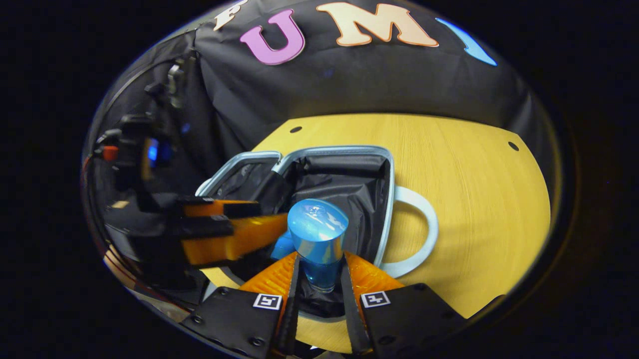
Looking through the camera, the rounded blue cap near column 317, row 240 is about 3 inches away.
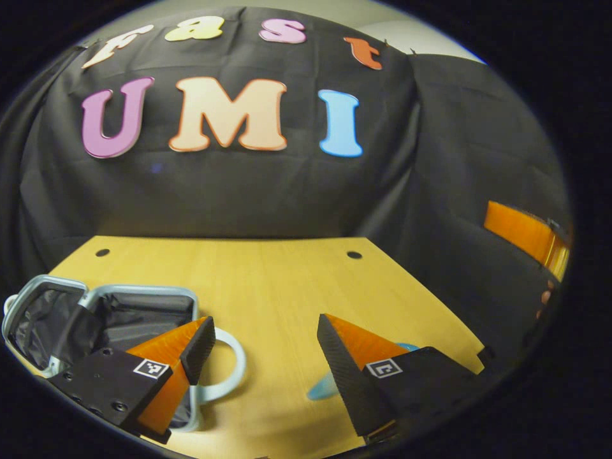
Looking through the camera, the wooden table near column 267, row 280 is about 18 inches away.
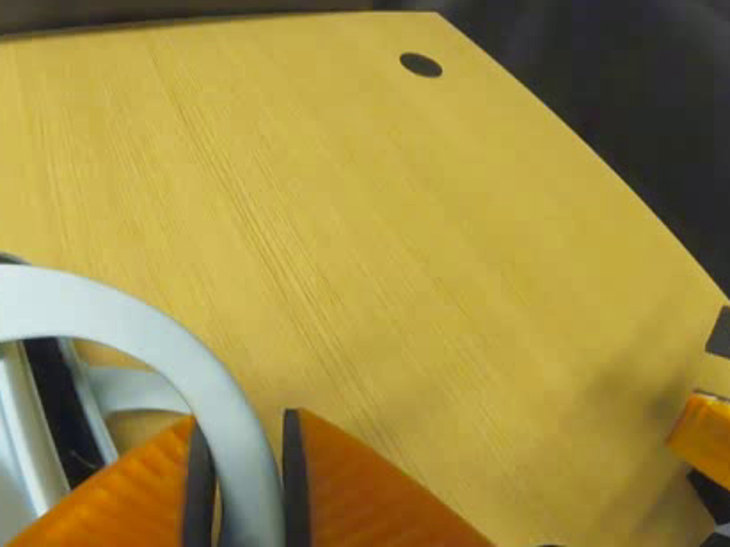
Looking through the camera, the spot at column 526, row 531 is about 13 inches away.
